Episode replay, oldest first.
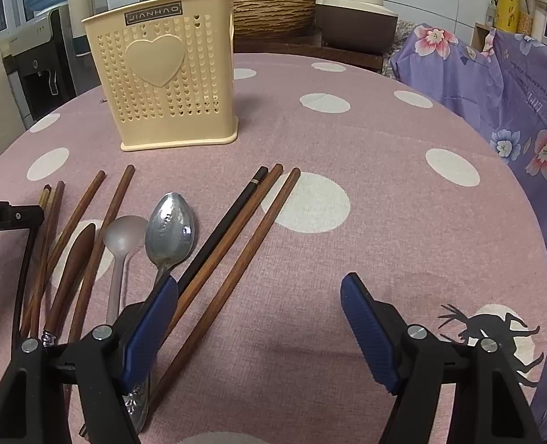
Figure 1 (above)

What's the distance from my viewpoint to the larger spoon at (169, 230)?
The depth is 17.3 cm.
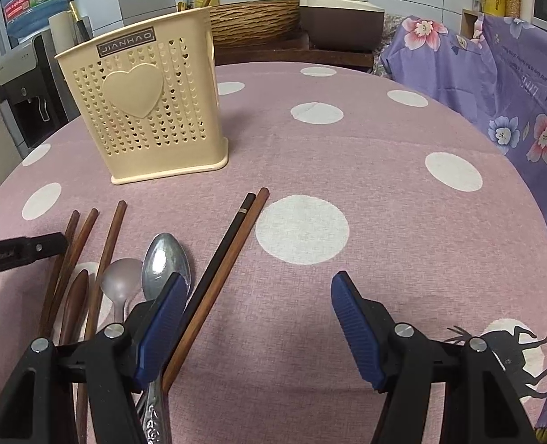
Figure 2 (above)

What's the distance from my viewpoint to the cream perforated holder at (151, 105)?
About 20.5 cm from the camera.
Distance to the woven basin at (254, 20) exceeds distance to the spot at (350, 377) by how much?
The woven basin at (254, 20) is 48.8 cm farther back.
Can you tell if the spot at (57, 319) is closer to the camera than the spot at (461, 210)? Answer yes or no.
yes
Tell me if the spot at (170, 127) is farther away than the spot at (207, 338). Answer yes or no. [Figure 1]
yes
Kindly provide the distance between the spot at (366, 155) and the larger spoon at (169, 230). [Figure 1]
About 20.0 cm.
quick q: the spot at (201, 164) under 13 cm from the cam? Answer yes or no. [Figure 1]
no
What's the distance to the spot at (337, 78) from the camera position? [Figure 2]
44.1 cm from the camera.
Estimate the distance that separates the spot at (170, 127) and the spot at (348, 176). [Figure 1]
It comes to 18.1 cm.
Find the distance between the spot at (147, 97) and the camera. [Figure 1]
22.5 cm.
